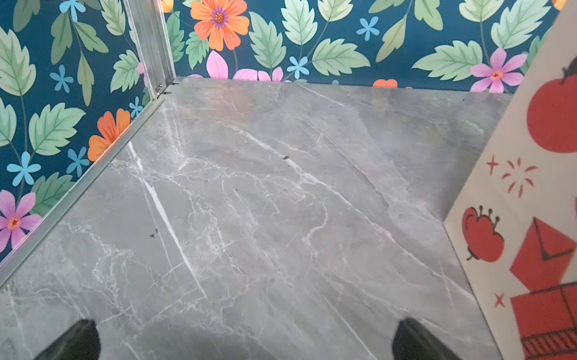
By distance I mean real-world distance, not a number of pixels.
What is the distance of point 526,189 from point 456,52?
0.299m

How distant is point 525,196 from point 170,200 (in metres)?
0.240

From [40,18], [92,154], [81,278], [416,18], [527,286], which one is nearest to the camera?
[527,286]

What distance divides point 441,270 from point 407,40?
0.300 metres

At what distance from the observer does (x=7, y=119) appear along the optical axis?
0.250 m

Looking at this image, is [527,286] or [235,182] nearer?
[527,286]

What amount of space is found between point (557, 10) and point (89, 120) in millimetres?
562

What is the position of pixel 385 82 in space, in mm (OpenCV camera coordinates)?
(133, -130, 446)

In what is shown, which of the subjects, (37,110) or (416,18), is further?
(416,18)

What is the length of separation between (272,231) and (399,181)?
4.90 inches

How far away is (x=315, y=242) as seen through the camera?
232 mm

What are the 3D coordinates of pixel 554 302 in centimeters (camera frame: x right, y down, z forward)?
(11.9, 5.2, 15.8)

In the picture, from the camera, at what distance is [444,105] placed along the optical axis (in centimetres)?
37.8

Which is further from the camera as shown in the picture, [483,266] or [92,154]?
[92,154]

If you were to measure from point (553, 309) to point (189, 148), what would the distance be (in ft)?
0.932

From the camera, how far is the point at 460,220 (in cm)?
23.0

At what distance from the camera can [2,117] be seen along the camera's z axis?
0.804 ft

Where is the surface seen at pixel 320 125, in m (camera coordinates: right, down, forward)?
(0.033, -0.057, 0.345)

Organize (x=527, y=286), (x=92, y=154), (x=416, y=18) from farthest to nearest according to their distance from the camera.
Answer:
1. (x=416, y=18)
2. (x=92, y=154)
3. (x=527, y=286)

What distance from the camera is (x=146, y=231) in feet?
0.757

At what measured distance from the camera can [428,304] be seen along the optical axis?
20.4cm

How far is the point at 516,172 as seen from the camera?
183 mm

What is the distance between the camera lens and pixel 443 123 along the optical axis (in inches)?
13.84
